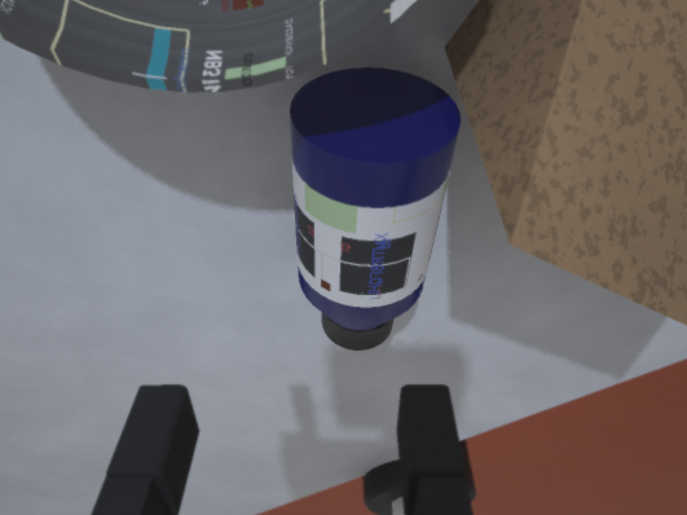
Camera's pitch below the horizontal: 43°
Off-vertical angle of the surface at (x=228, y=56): 12°
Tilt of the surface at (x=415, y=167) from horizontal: 23°
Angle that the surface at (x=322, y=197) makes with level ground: 39°
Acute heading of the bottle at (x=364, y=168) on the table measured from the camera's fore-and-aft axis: 4°
